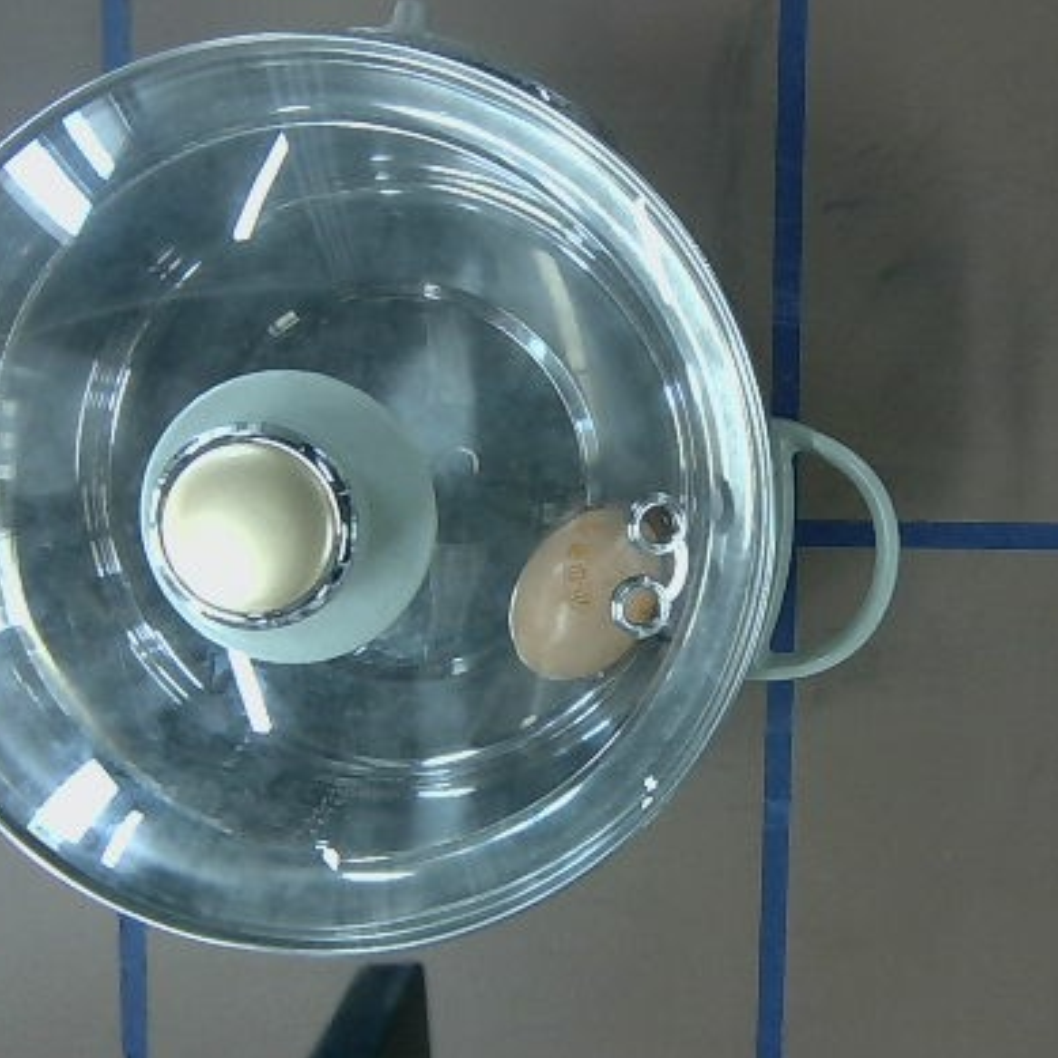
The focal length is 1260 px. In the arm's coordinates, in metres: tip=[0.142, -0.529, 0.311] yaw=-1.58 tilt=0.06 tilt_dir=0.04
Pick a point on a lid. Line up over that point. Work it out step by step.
Lid: pixel (316, 518)
Spot straight below the gripper: (746, 652)
Offset right in the image ≈ -0.096 m
Offset up in the image ≈ 0.057 m
Image right, in the arm's axes = (cos(yaw), sin(yaw)) = (cos(-1.58), sin(-1.58)) = (-0.009, -1.000)
Image up, in the arm's axes = (-sin(yaw), cos(yaw)) = (1.000, -0.009)
Move = offset right * image right + offset up * image up = -0.096 * (-0.009, -1.000) + 0.057 * (1.000, -0.009) = (0.058, 0.095) m
Goal = tip + move = (0.142, -0.529) + (0.058, 0.095) = (0.200, -0.434) m
Distance to move = sqrt(0.058^2 + 0.095^2) = 0.111 m
Already lined up (within 0.02 m)? 0.111 >= 0.02, so no
